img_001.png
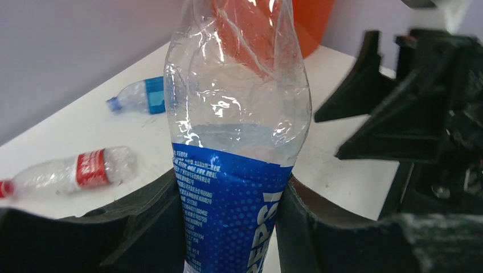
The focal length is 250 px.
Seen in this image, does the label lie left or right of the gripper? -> left
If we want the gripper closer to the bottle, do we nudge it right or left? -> left
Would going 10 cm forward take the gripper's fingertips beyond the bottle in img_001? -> No.
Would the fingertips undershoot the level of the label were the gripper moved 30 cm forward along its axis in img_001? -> No.
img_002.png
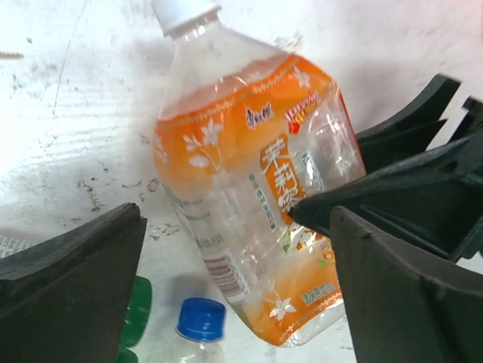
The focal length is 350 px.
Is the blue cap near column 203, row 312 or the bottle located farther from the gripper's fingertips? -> blue cap
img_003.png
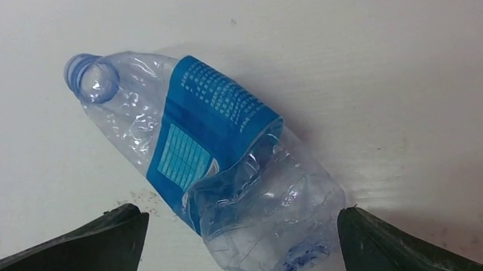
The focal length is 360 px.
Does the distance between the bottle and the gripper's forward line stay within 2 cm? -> Yes.
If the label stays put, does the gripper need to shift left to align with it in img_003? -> Yes.
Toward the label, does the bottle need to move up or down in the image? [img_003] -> up
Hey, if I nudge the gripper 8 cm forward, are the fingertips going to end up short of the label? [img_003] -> No.
